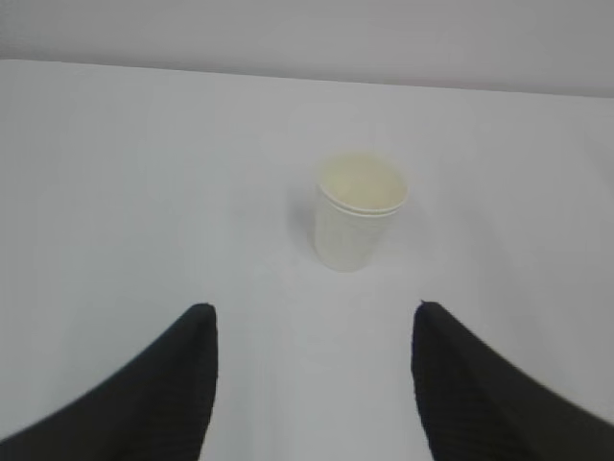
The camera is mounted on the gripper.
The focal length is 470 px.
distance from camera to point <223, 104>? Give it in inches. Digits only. 22.1
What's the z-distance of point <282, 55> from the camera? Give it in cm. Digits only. 61.9
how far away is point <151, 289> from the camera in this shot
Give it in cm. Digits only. 37.7
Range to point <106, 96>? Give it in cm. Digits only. 54.6
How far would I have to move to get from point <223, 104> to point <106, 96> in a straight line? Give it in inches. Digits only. 5.2
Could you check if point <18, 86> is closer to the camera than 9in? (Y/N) N.
